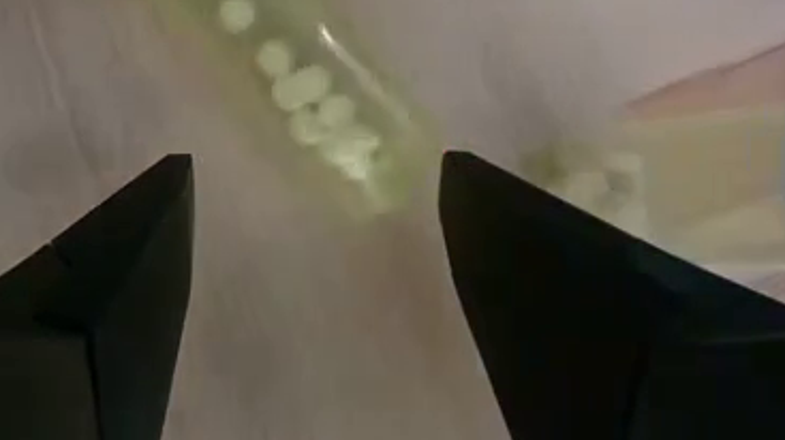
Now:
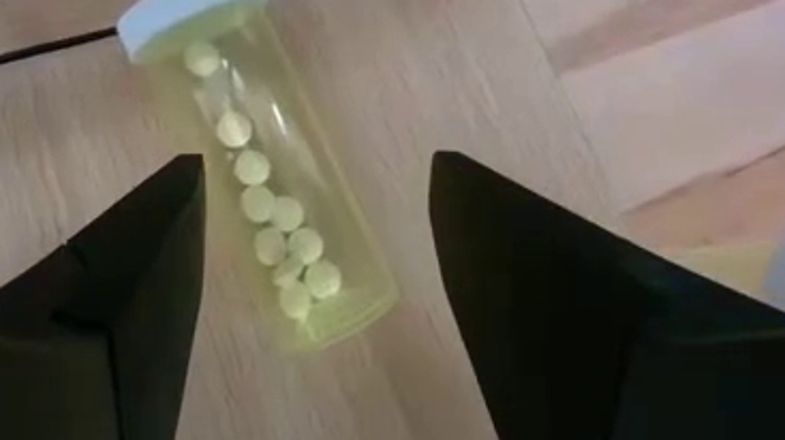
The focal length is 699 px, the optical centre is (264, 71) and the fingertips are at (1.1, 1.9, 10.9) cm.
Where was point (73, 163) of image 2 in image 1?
[65, 34]
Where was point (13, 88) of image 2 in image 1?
out of view
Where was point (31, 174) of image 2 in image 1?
[20, 43]
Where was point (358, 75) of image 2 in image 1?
out of view
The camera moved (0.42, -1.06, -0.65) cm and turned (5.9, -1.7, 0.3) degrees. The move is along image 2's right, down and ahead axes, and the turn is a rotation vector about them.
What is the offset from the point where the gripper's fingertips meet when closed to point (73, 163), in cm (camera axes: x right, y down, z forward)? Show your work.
Same point in image 1: (65, 34)
Lens distortion: small
Corrected for the turn = (65, 34) rotated by (-5.9, 1.7, -0.3) degrees = (87, 107)
Disparity in y = 107 - 163 = -56 px
Pixels from centre = 107 - 71 = 36 px
Depth = (focal length * move down - pixels from centre * move ahead) / disparity = (699 * (-1.06) - 36 * (-0.65)) / (-56) = (-740.94 - (-23.4)) / (-56) = -717.54 / (-56) = 12.8 cm
Right of the camera = (x - centre x) * depth / focal length = (73 - 264) * 12.8 / 699 = -3.5 cm
Down from the camera = (y - centre y) * depth / focal length = (163 - 71) * 12.8 / 699 = 1.7 cm
From the fingertips = (right, down, depth) - fingertips = (-3.5, 1.7, 12.8) - (1.1, 1.9, 10.9) = (-4.6, -0.2, 1.9) cm
Between the fingers? no
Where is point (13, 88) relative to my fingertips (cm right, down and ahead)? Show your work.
Same point in image 1: out of view, so can't triangulate
Depth by eye ≈ 12.4 cm
Right of the camera = (x - centre x) * depth / focal length = (13 - 264) * 12.4 / 699 = -4.5 cm
Down from the camera = (y - centre y) * depth / focal length = (88 - 71) * 12.4 / 699 = 0.3 cm
From the fingertips = (right, down, depth) - fingertips = (-4.5, 0.3, 12.4) - (1.1, 1.9, 10.9) = (-5.6, -1.6, 1.5) cm
Between the fingers? no
